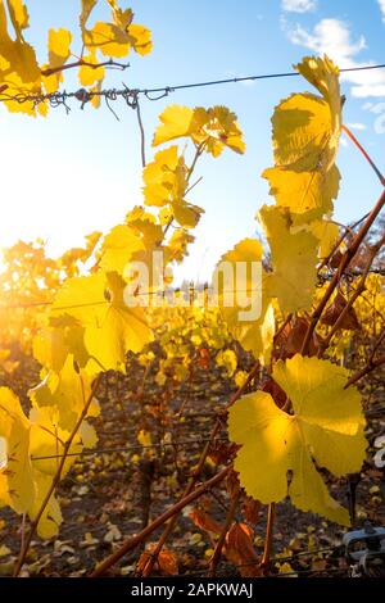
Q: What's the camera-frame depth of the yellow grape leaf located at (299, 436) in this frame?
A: Roughly 68.1 cm.
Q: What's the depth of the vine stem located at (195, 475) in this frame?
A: Roughly 85.5 cm.
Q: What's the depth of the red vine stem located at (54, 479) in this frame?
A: Roughly 82.7 cm.
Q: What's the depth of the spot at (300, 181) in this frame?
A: Roughly 67.1 cm.
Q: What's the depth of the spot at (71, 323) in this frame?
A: Roughly 74.4 cm.
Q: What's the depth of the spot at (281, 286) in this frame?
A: Roughly 65.6 cm.
